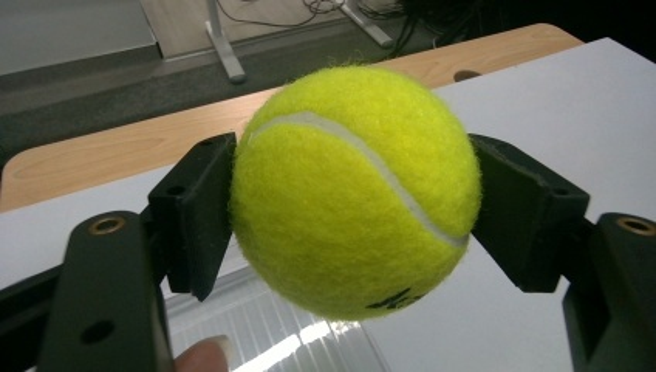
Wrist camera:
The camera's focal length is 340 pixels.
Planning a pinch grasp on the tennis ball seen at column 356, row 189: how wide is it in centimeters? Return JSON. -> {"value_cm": 6.8}
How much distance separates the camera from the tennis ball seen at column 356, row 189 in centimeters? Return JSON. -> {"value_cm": 7.5}
